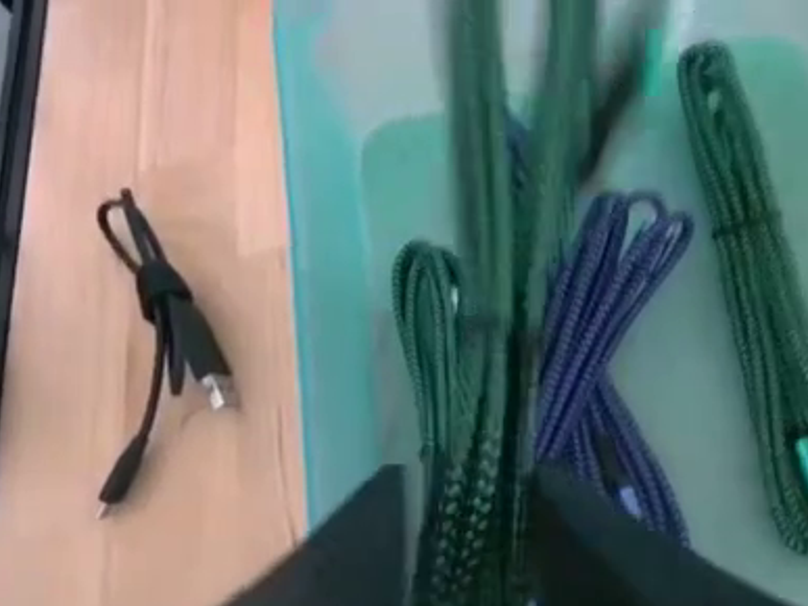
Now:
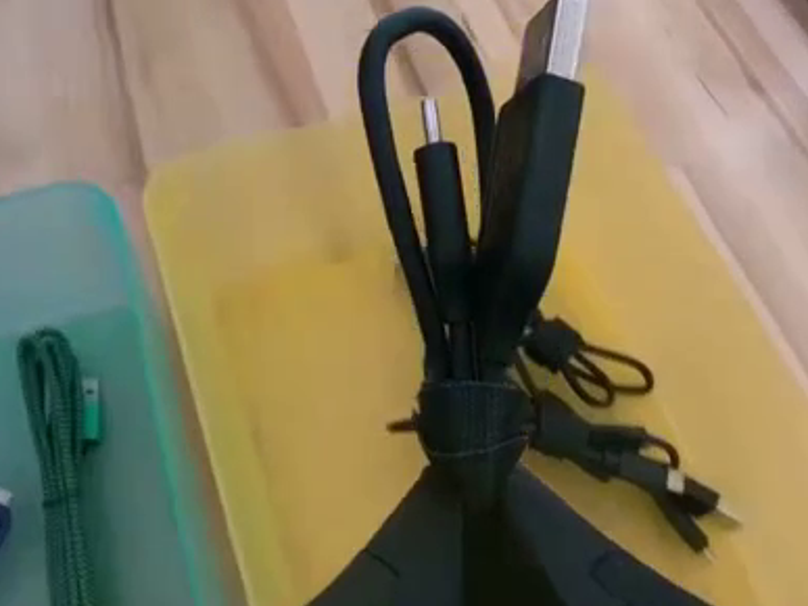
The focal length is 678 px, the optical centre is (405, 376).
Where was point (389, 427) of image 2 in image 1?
out of view
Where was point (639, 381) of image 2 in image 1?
out of view
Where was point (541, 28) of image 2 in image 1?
moved
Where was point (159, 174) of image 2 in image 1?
out of view
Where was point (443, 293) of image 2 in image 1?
moved
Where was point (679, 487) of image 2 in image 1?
out of view
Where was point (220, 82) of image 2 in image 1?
out of view
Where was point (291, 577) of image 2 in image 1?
out of view
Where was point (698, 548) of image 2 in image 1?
out of view
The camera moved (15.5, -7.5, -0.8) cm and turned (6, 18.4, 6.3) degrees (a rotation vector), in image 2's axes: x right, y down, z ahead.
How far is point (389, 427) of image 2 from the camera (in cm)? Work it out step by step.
Match in image 1: out of view, so can't triangulate
Depth by eye ≈ 27.4 cm
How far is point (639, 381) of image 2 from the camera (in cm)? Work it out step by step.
Match in image 1: out of view, so can't triangulate
Depth by eye ≈ 28.8 cm
